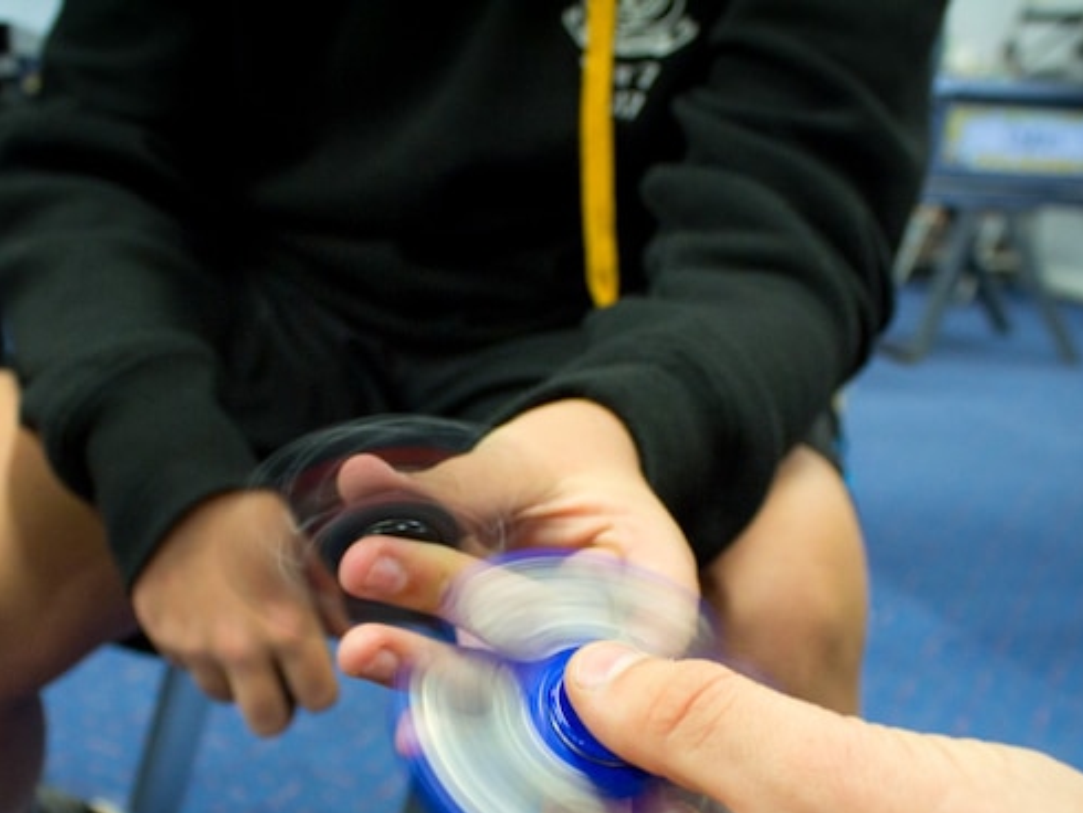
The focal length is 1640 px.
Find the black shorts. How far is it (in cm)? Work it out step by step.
Pixel: (379, 376)
Opposite edges: (224, 359), (834, 412)
Apparent size = sqrt((834 - 224)^2 + (412 - 359)^2) = 612 px
True size: about 33.4 cm
Distance = focal length * true size / apparent size = 1640 * 33.4 / 612 = 89.5 cm
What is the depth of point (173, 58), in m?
0.94
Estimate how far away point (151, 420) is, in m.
0.75
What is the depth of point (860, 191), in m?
0.85
